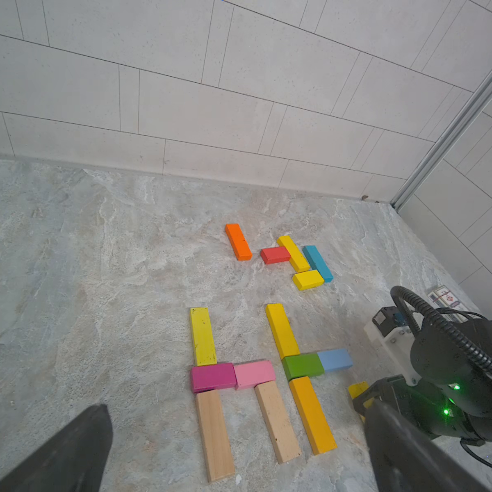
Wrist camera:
Robot self-check: advance 4 inches in gripper direction; still short of the green block near 303,365? Reply YES or NO.
YES
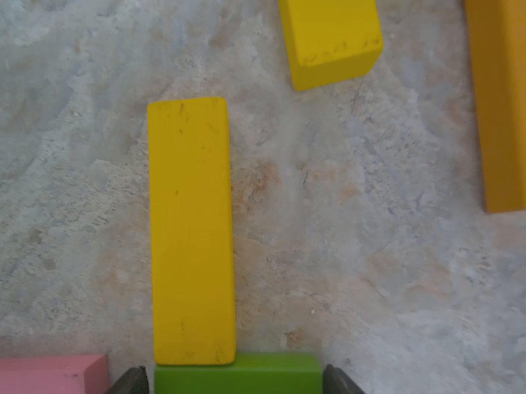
Robot self-check: advance 1 inch in gripper direction; still short of the yellow block near 193,232? Reply YES or NO.
NO
